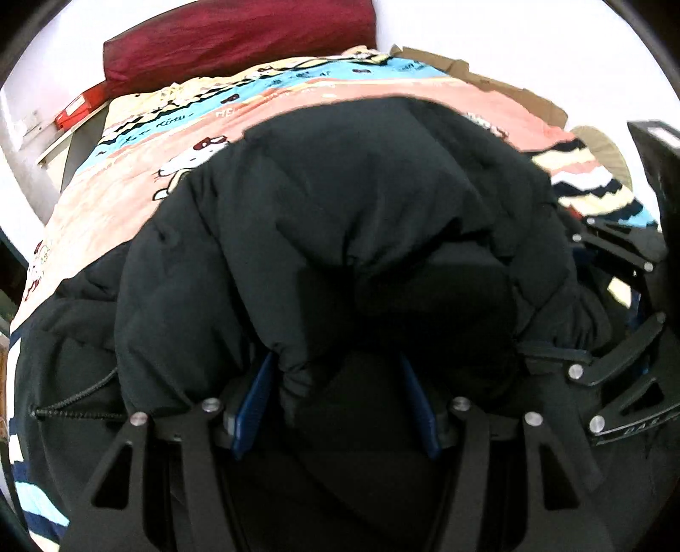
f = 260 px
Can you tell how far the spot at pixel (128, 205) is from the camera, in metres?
0.288 metres
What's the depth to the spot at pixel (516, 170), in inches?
3.8 inches
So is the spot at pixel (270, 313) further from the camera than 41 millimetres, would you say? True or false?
True
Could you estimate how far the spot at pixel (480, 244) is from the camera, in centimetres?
9.8 centimetres
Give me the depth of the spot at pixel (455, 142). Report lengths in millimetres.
101 millimetres
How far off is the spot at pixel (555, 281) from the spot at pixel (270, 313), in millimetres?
131 millimetres
